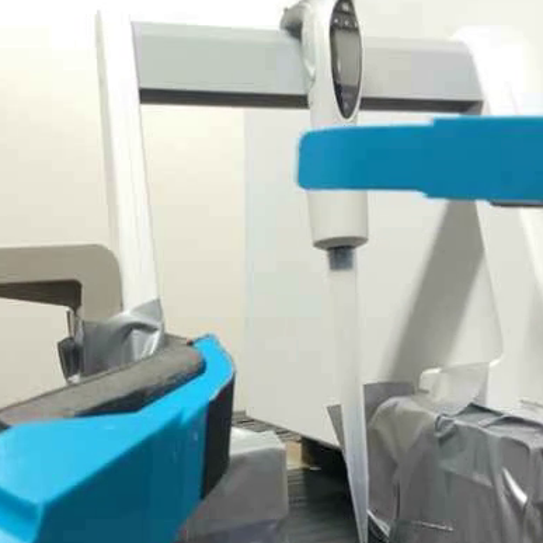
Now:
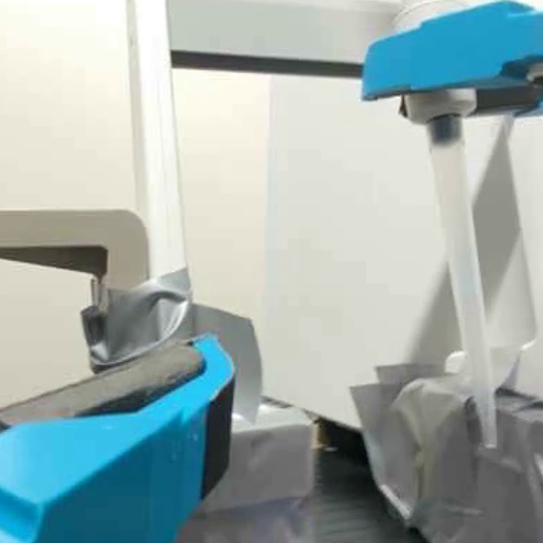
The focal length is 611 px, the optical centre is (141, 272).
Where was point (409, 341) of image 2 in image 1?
[383, 360]
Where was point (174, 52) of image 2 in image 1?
[143, 90]
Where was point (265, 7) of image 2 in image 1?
[229, 46]
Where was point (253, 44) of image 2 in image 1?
[218, 80]
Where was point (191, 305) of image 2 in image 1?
[163, 335]
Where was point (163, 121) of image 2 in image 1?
[133, 157]
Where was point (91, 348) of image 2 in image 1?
[68, 379]
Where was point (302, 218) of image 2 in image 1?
[278, 240]
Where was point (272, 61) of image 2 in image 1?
[238, 96]
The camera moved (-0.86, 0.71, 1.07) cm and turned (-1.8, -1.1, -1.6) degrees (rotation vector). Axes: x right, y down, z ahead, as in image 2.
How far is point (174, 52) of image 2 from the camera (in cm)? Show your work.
Match in image 1: (143, 90)
Lens distortion: small
Without the rotation = (143, 90) rotated by (1.8, 1.1, 1.6) degrees = (160, 69)
Parallax in y = 69 - 52 = 17 px
Pixels from centre = 69 - 272 = -203 px
Depth = (focal length · move down - pixels from centre · move ahead) / parallax = (611 · 0.71 - (-203) · 1.07) / 17 = (433.81 - (-217.21)) / 17 = 651.02 / 17 = 38.3 cm
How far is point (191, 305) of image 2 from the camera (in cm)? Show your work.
Match in image 1: (163, 335)
Lens distortion: small
Without the rotation = (163, 335) rotated by (1.8, 1.1, 1.6) degrees = (173, 316)
Parallax in x = 173 - 191 = -18 px
Pixels from centre = 173 - 141 = 32 px
Depth = (focal length · move right - pixels from centre · move ahead) / parallax = (611 · (-0.86) - 32 · 1.07) / (-18) = (-525.46 - 34.24) / (-18) = -559.7 / (-18) = 31.1 cm
